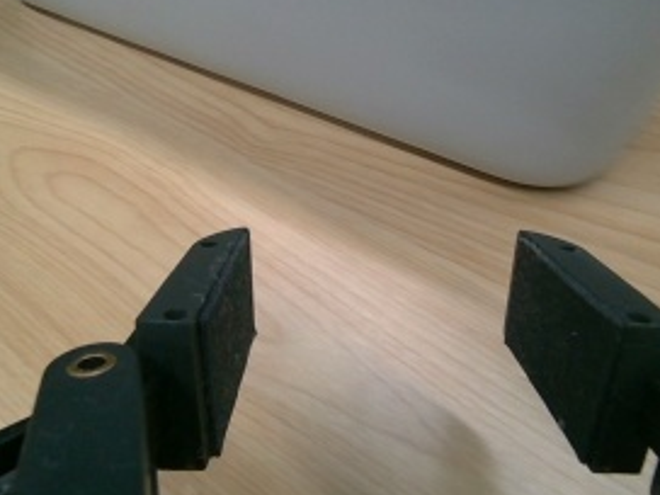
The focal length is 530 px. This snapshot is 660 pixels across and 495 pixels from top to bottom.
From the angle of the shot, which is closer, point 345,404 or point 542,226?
point 345,404

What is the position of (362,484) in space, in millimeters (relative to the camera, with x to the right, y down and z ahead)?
(7, 51, 113)

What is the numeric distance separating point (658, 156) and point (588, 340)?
0.437 feet

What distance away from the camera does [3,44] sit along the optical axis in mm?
237

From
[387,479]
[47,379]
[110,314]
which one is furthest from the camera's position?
[110,314]

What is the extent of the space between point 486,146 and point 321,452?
10.0 cm

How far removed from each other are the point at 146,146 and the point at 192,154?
18mm

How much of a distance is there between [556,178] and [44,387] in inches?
5.76

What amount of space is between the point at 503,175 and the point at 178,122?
11.7 centimetres

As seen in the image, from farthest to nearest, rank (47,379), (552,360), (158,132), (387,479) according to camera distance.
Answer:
(158,132), (387,479), (552,360), (47,379)

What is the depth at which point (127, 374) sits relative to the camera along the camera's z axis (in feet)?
0.206

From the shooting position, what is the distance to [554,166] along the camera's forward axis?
15.5cm

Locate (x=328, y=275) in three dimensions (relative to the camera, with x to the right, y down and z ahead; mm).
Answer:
(0, 8, 149)

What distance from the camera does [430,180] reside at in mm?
172

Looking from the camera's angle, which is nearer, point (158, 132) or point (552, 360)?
point (552, 360)

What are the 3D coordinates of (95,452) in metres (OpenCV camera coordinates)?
(-0.023, 0.020, 0.052)

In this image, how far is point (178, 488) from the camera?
114mm

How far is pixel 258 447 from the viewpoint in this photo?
11.9 centimetres

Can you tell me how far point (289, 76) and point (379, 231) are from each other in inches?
2.69

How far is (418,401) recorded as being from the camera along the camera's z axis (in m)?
0.124

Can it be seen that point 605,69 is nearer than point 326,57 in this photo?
Yes

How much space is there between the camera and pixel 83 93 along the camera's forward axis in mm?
211

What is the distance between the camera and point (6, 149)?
189 millimetres
